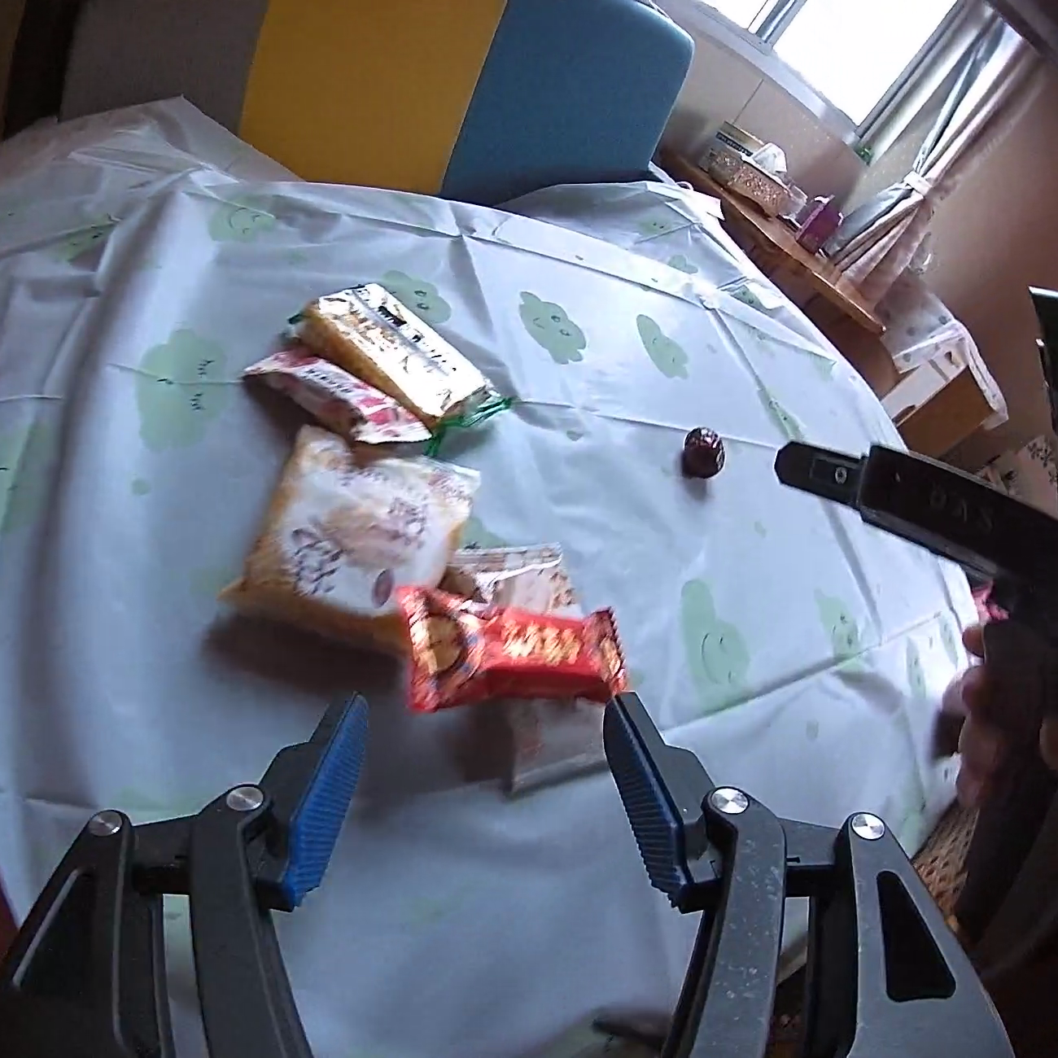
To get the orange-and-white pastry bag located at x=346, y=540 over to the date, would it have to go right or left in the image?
right
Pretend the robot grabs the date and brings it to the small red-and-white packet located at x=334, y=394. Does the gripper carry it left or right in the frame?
left
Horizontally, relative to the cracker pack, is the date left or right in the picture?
right
